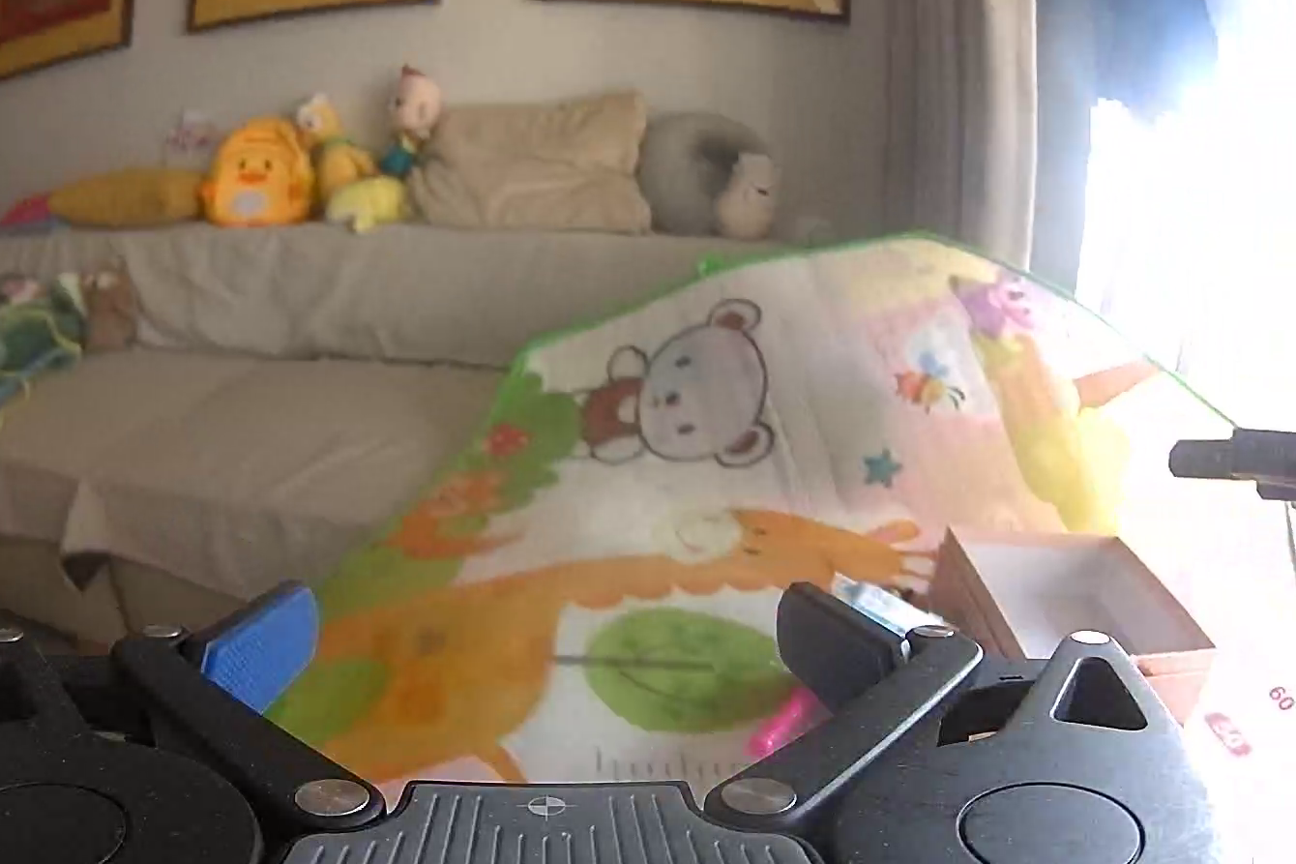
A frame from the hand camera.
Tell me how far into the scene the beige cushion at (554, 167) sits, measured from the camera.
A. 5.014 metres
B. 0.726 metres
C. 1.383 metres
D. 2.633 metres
C.

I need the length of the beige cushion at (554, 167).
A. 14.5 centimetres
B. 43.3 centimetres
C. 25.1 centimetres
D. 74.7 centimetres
B.

